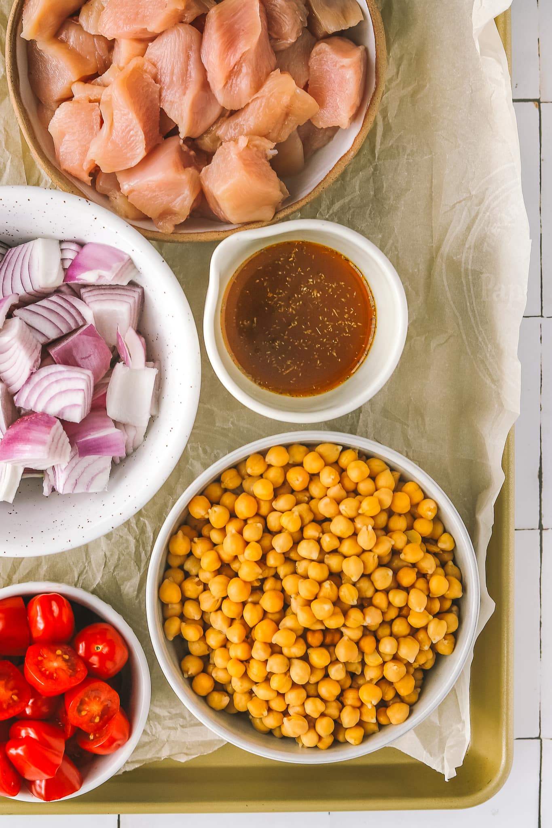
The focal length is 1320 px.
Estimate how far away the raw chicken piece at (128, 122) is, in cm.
57.5
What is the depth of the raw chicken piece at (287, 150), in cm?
59.9
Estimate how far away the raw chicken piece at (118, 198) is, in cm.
59.6
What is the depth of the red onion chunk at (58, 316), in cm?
58.1
